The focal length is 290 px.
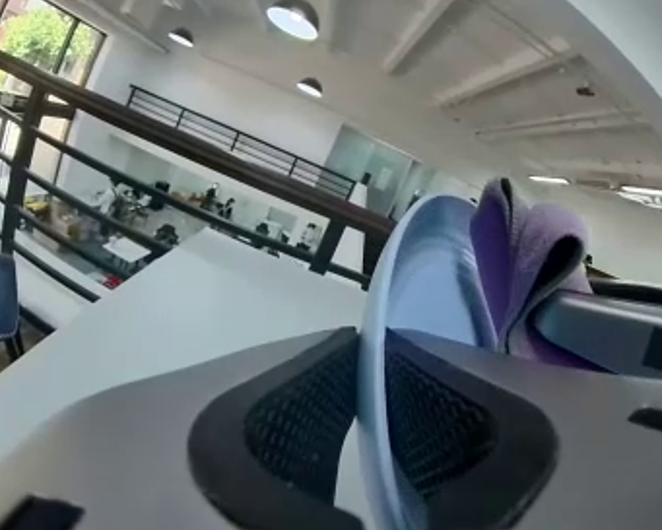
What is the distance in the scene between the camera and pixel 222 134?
19.350ft

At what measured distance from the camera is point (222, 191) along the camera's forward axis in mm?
6228

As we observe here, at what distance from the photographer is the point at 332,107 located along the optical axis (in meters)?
5.73

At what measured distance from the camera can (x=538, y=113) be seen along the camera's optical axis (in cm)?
425.0

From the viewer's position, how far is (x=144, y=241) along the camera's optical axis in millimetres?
1051

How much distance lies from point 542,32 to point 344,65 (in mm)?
4248

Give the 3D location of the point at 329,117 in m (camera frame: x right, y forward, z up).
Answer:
(-0.085, 5.870, 3.209)

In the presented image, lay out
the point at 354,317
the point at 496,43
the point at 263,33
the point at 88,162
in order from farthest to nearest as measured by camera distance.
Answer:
the point at 263,33
the point at 496,43
the point at 88,162
the point at 354,317

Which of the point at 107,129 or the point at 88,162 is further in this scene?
the point at 107,129

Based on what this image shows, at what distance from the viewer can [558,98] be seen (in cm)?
346.1

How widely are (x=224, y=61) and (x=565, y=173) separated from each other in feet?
26.51

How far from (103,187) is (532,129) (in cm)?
927.1

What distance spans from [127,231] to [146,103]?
658.2 cm

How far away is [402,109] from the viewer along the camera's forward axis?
572.4 cm

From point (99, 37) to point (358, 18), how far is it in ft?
18.10

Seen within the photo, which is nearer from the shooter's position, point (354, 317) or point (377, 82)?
point (354, 317)

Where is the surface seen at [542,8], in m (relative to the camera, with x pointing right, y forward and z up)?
(0.993, 0.811, 1.136)

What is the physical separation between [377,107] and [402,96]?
0.65 m

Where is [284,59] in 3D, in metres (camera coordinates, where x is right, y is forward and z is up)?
(-1.104, 5.241, 4.330)

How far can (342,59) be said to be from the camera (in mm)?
5268

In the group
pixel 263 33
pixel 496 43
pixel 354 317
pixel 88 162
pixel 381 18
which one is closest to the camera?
pixel 354 317

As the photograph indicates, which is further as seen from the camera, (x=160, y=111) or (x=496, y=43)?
(x=160, y=111)

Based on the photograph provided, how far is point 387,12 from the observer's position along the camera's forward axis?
11.242 feet
